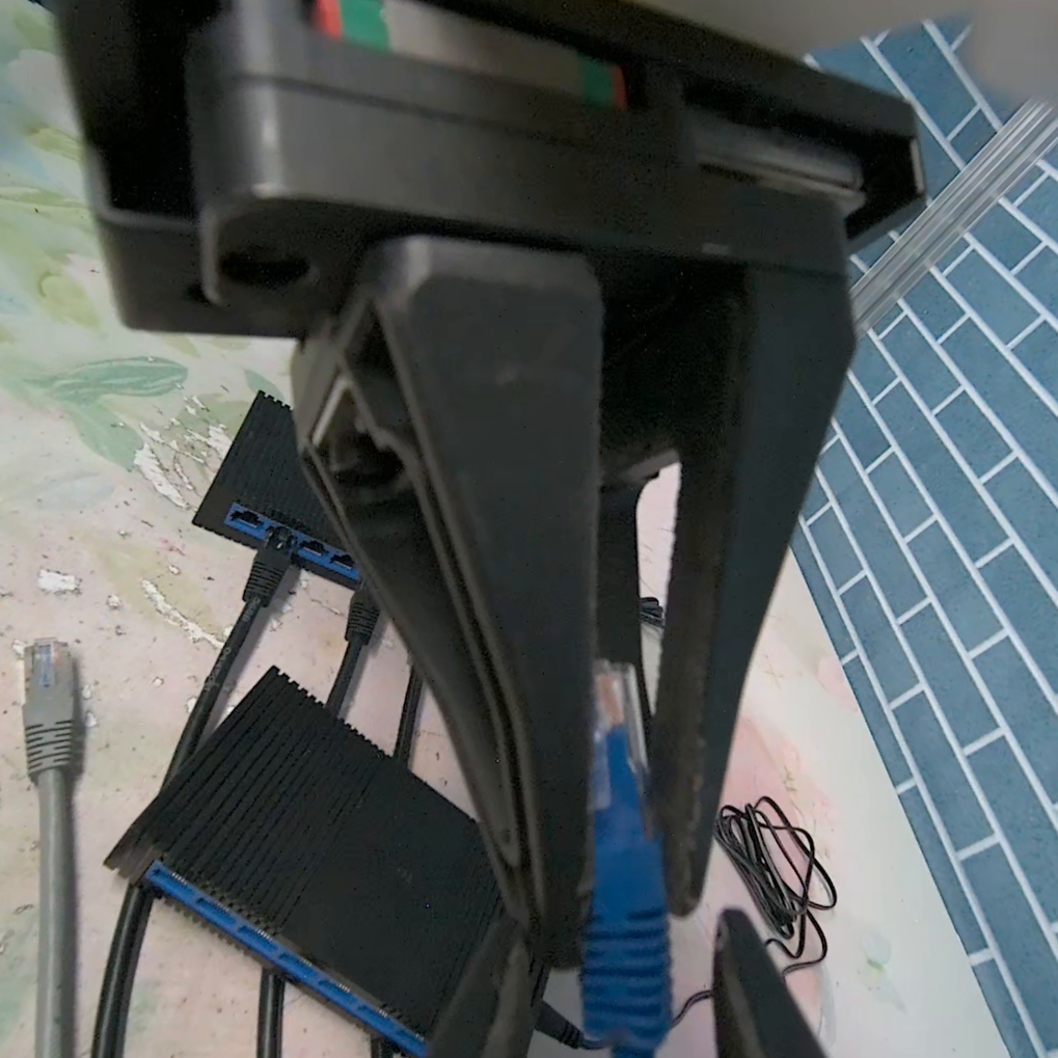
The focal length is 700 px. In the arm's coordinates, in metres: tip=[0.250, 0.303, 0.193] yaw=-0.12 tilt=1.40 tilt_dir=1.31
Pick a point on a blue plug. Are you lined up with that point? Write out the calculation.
Blue plug: at (617, 758)
Where the gripper would land if it went straight down: (604, 949)
Error right in the picture ≈ -0.012 m
Error up in the picture ≈ 0.012 m
Picture right, in the arm's axes = (cos(yaw), sin(yaw)) = (cos(-0.12), sin(-0.12)) = (0.993, -0.120)
Picture up, in the arm's axes = (-sin(yaw), cos(yaw)) = (0.120, 0.993)
Move = error right × picture right + error up × picture up = -0.012 × (0.993, -0.120) + 0.012 × (0.120, 0.993) = (-0.010, 0.013) m
New position = tip + move = (0.250, 0.303) + (-0.010, 0.013) = (0.240, 0.316) m
Distance to move = √((-0.010)² + 0.013²) = 0.016 m
Lined up (within 0.02 m)? 0.016 < 0.02, so yes
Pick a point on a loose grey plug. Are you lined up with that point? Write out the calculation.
Loose grey plug: at (49, 693)
Where the gripper would land if it went straight down: (604, 949)
Error right in the picture ≈ -0.089 m
Error up in the picture ≈ 0.106 m
Picture right, in the arm's axes = (cos(yaw), sin(yaw)) = (cos(-0.12), sin(-0.12)) = (0.993, -0.120)
Picture up, in the arm's axes = (-sin(yaw), cos(yaw)) = (0.120, 0.993)
Move = error right × picture right + error up × picture up = -0.089 × (0.993, -0.120) + 0.106 × (0.120, 0.993) = (-0.076, 0.116) m
New position = tip + move = (0.250, 0.303) + (-0.076, 0.116) = (0.174, 0.419) m
Distance to move = √((-0.076)² + 0.116²) = 0.139 m
Lined up (within 0.02 m)? 0.139 ≥ 0.02, so no
